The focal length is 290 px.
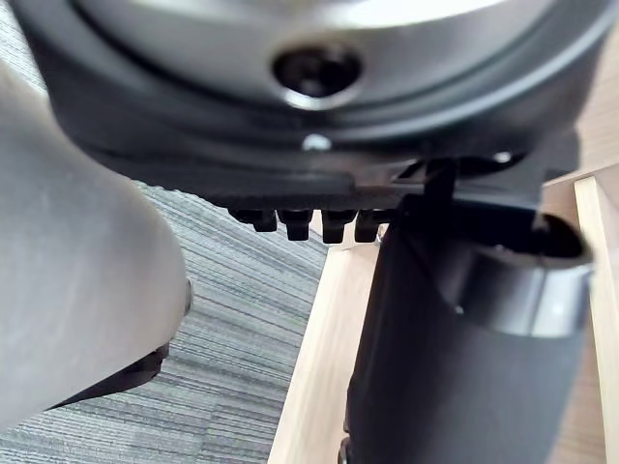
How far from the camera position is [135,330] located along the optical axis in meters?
0.134

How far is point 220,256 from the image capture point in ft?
1.690

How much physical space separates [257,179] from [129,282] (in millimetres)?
101

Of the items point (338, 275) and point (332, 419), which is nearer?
point (332, 419)

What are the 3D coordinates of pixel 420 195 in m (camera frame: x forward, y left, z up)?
(0.063, -0.021, 0.012)

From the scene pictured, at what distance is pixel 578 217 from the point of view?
0.948ft

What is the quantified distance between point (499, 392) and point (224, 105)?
2.46 inches

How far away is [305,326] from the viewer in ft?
1.909

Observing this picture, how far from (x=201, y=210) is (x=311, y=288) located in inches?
10.34

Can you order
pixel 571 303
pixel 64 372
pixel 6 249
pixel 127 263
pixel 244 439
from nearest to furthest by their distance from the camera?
1. pixel 571 303
2. pixel 6 249
3. pixel 64 372
4. pixel 127 263
5. pixel 244 439

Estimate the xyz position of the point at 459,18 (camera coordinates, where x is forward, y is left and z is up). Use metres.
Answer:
(0.041, -0.020, 0.033)

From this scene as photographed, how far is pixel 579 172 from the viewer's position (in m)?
0.286

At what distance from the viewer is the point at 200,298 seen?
483 millimetres

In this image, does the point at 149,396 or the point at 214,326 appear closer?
the point at 149,396

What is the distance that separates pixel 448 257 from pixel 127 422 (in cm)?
51.8

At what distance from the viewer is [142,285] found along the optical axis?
13.5 cm

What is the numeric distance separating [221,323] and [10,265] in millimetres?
441

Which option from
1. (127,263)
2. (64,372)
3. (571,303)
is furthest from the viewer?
(127,263)

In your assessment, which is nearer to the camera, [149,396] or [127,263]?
[127,263]

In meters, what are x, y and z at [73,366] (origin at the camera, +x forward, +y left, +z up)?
(0.106, 0.091, -0.043)

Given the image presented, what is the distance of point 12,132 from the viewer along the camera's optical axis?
0.082 metres

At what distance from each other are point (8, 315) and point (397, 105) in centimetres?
11.5

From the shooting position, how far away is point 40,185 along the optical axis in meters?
0.088
